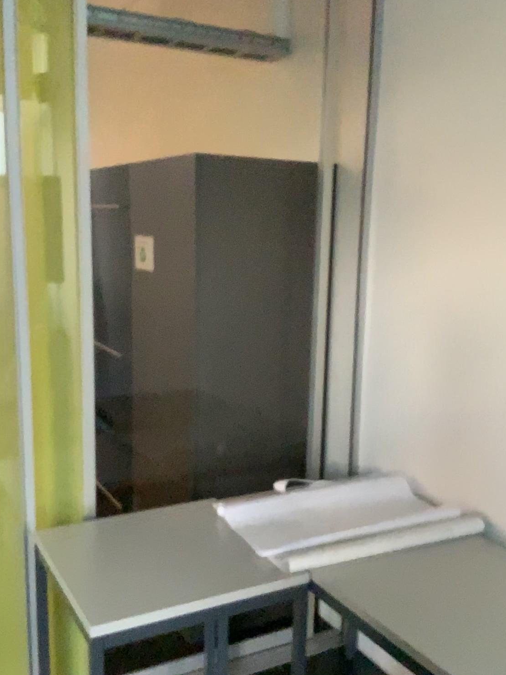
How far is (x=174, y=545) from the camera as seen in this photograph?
2.10 metres

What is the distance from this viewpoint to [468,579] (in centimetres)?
193

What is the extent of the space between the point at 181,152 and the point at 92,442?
2024mm

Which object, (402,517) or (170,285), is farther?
(170,285)

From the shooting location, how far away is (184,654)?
112 inches

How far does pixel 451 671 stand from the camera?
4.97 feet

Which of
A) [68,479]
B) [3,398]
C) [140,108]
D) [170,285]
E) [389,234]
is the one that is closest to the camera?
[3,398]

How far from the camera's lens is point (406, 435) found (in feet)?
8.40

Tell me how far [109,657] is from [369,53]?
2.45 meters

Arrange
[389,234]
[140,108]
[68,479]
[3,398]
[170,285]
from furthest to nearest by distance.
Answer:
[140,108], [170,285], [389,234], [68,479], [3,398]

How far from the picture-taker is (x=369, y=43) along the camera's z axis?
2.67m

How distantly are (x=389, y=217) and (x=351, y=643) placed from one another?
5.46ft

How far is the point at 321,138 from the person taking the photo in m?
2.66

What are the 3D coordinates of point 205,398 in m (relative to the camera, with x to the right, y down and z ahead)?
(-0.18, 0.23, 2.74)

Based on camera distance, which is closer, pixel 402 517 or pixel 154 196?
pixel 402 517

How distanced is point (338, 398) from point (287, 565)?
1.07 metres

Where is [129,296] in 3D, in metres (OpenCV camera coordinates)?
(-0.54, -0.18, 3.24)

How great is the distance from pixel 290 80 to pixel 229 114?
1.90 ft

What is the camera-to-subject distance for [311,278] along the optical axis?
2.82 meters

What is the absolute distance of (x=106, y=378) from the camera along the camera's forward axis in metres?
3.36

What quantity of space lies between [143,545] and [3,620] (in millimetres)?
591

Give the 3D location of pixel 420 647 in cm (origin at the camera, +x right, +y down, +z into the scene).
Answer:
(37, 69, 162)

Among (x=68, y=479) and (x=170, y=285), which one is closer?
(x=68, y=479)
